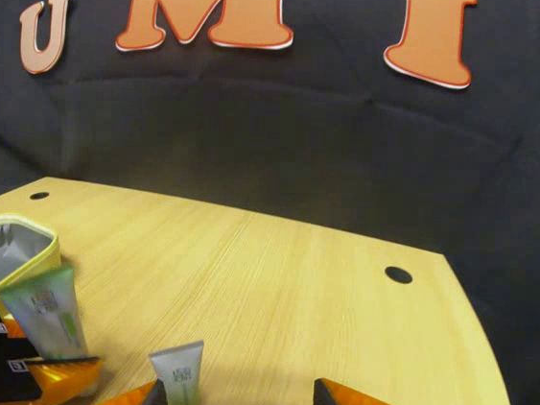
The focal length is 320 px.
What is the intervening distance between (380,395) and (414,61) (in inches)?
22.27

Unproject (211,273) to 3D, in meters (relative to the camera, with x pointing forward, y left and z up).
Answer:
(0.438, 0.086, -0.116)

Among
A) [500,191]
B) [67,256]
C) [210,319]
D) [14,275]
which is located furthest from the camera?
[500,191]

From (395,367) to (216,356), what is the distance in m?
0.214

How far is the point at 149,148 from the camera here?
25.11 inches

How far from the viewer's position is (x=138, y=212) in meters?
0.595

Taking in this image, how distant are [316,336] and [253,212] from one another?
36.7 centimetres

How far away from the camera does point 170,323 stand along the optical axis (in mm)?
326

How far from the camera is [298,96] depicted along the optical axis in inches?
20.72

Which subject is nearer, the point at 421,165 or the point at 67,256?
the point at 67,256

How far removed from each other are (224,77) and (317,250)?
0.399 metres

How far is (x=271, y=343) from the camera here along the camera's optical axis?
31.9 cm

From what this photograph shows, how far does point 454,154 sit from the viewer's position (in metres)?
0.501

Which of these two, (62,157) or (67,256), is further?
(62,157)

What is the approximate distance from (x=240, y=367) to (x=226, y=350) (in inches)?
1.15

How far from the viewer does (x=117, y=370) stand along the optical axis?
0.241 metres

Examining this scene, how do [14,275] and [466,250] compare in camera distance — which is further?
[466,250]

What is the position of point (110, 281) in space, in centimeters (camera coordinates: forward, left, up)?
(38.2, 22.5, -12.0)

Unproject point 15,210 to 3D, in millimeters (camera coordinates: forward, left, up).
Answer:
(543, 584, 11)

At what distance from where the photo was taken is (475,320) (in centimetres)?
39.4

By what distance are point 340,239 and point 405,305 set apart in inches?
8.34

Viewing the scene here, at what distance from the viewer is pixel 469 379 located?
27.4cm

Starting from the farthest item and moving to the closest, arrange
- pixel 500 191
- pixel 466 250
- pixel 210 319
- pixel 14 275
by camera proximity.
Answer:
pixel 466 250, pixel 500 191, pixel 210 319, pixel 14 275
